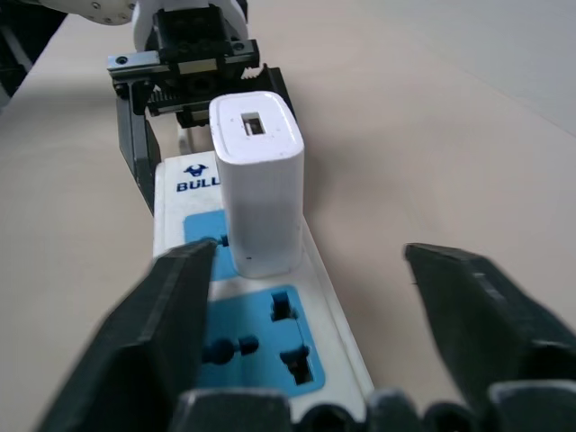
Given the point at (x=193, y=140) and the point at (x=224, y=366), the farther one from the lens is the point at (x=193, y=140).
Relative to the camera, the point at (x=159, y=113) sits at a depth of 190 millimetres.
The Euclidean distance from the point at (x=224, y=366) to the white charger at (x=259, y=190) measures 50 millimetres.
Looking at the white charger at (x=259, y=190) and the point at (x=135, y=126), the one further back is the point at (x=135, y=126).
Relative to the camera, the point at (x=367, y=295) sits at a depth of 143 millimetres.
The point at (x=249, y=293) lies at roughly 113 millimetres from the camera.
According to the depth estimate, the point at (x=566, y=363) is 61 millimetres from the camera.
